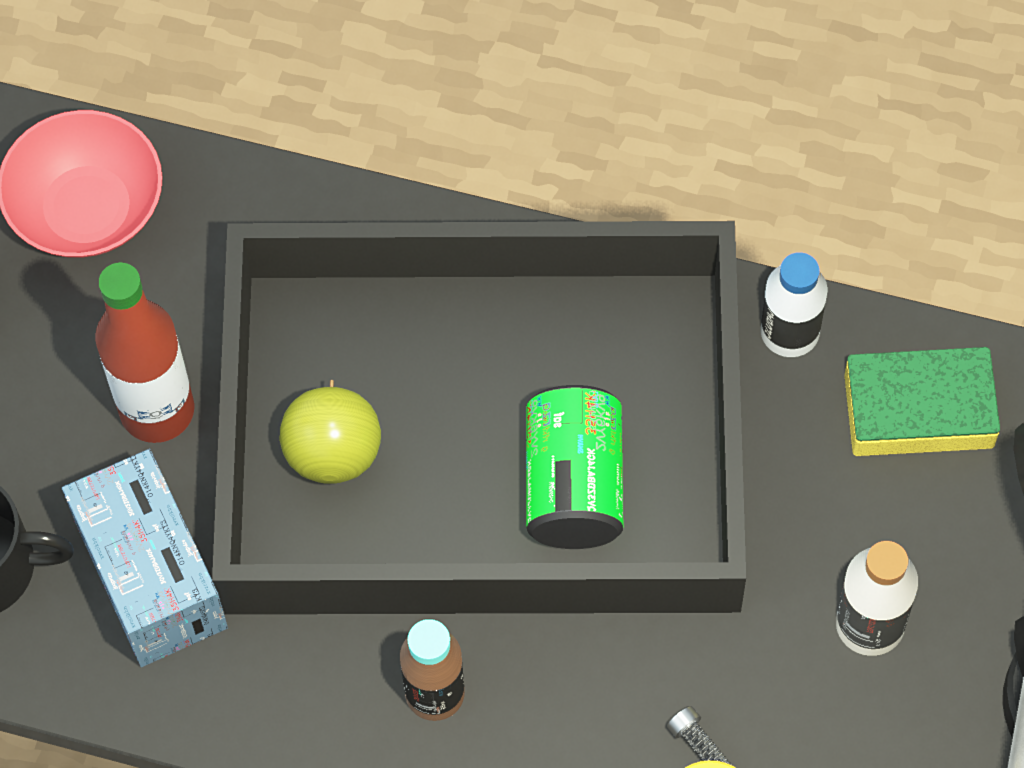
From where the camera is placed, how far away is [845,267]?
3216 millimetres

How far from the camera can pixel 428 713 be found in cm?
236.0

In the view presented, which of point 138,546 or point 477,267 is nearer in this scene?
point 138,546

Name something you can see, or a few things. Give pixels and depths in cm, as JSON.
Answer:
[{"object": "bottle", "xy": [432, 671], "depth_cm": 228.8}]

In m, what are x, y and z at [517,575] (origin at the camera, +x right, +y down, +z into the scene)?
(0.004, 0.143, 2.343)

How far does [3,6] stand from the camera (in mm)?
3357

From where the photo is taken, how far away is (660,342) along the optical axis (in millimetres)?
2498

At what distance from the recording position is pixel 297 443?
239.6cm

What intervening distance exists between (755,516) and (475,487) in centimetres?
22.0

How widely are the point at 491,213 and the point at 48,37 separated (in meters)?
0.952

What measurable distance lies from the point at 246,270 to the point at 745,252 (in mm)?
868

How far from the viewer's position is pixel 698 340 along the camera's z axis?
8.198 feet

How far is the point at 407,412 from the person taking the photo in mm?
2477

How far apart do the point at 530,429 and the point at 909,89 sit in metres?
1.035

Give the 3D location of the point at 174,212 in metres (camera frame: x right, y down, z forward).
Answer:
(-0.276, -0.140, 2.555)

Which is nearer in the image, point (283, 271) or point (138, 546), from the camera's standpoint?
point (138, 546)

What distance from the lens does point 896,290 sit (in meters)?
3.205
